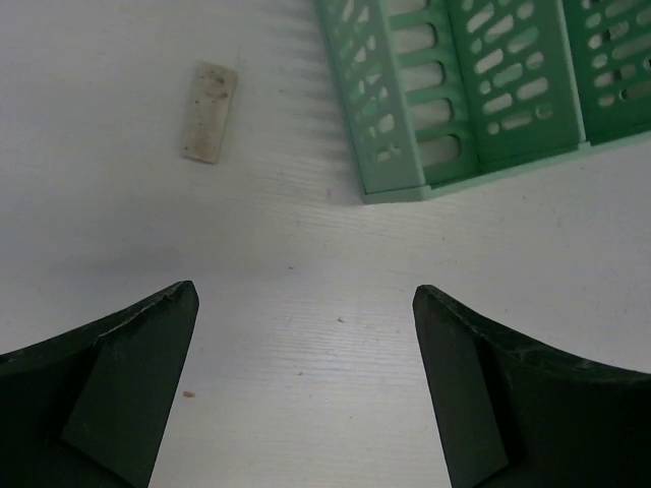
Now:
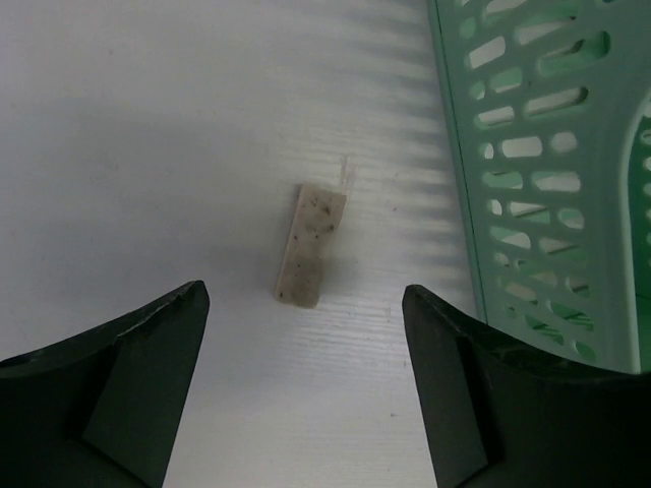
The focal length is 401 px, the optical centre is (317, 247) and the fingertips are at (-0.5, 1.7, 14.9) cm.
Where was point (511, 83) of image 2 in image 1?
out of view
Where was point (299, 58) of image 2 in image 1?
out of view
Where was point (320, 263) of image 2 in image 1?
[218, 123]
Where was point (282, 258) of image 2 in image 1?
[187, 118]
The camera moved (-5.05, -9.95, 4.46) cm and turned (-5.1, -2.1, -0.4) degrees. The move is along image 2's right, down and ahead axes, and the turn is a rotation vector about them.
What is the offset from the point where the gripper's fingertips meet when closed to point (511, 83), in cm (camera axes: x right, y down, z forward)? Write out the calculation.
Same point in image 1: out of view, so can't triangulate
Depth ~ 14.1 cm
Right of the camera = (x - centre x) * depth / focal length = (511 - 317) * 14.1 / 401 = 6.8 cm
Down from the camera = (y - centre y) * depth / focal length = (83 - 247) * 14.1 / 401 = -5.8 cm
From the fingertips = (right, down, depth) - fingertips = (6.8, -5.8, 14.1) - (-0.5, 1.7, 14.9) = (7.3, -7.5, -0.8) cm
Is that point where the fingertips would close? no
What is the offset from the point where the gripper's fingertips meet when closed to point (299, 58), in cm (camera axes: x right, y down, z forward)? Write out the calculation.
Same point in image 1: out of view, so can't triangulate
Depth ~ 17.2 cm
Right of the camera = (x - centre x) * depth / focal length = (299 - 317) * 17.2 / 401 = -0.8 cm
Down from the camera = (y - centre y) * depth / focal length = (58 - 247) * 17.2 / 401 = -8.1 cm
From the fingertips = (right, down, depth) - fingertips = (-0.8, -8.1, 17.2) - (-0.5, 1.7, 14.9) = (-0.3, -9.8, 2.3) cm
Is that point where the fingertips would close? no
